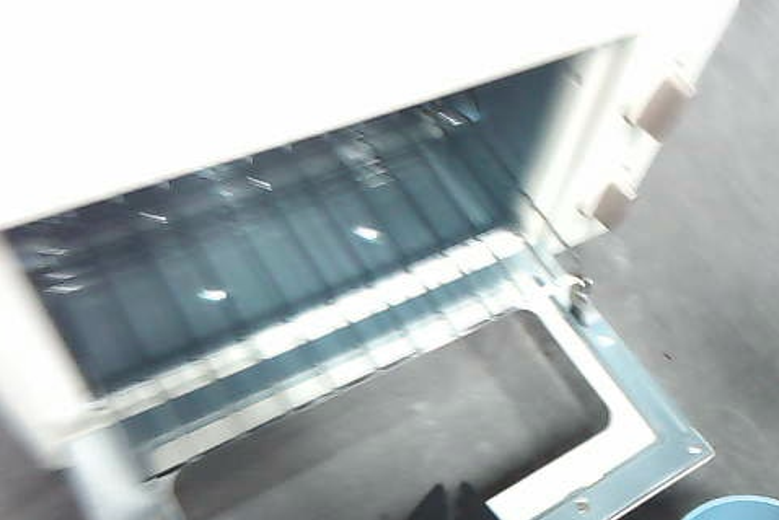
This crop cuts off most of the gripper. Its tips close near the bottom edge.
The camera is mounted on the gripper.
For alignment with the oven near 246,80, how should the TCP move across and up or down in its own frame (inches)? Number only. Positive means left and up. (+2.9, +2.4)
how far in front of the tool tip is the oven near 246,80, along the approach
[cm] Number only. 17.1
